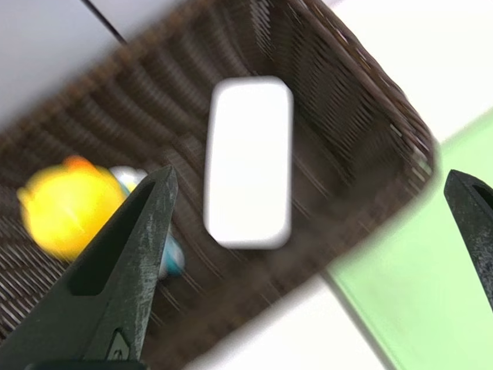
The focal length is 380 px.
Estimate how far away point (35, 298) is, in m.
0.271
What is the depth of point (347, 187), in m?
0.295
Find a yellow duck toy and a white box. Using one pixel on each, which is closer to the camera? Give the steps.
Yellow duck toy: pixel (67, 206), depth ≈ 20.3 cm
White box: pixel (248, 162), depth ≈ 28.0 cm
Comparison: 20.3 < 28.0
Closer: yellow duck toy
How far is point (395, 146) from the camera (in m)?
0.224
